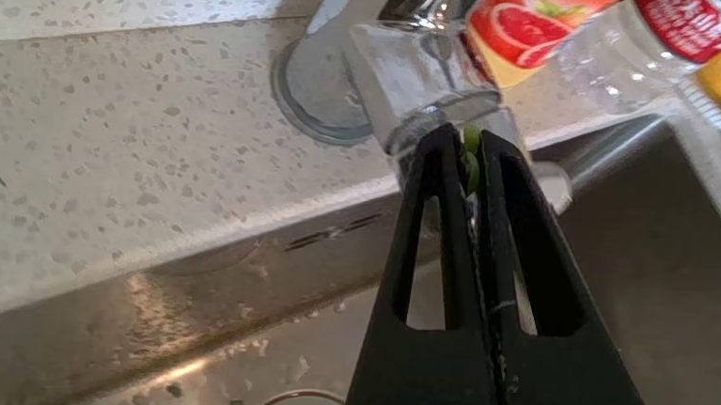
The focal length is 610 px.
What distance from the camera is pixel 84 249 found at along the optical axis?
195 millimetres

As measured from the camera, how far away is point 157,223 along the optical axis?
20.8 cm

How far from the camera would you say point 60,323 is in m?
0.218

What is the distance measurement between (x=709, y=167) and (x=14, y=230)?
1.218ft

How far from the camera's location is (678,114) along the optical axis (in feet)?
1.241

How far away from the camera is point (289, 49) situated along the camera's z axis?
0.809ft

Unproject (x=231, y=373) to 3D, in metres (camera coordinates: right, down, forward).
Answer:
(-0.082, 0.109, 0.403)

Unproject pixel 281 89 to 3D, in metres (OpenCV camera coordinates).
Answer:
(-0.031, -0.045, 0.244)

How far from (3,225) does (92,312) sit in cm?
5.0

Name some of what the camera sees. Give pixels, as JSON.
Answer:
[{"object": "sink", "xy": [701, 324]}]

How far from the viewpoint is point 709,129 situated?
1.224 feet

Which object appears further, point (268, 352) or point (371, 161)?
point (268, 352)

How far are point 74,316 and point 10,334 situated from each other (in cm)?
1.9

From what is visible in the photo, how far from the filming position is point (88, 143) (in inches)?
8.17

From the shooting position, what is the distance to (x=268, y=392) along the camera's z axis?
1.347ft

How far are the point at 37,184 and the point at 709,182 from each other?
366 millimetres
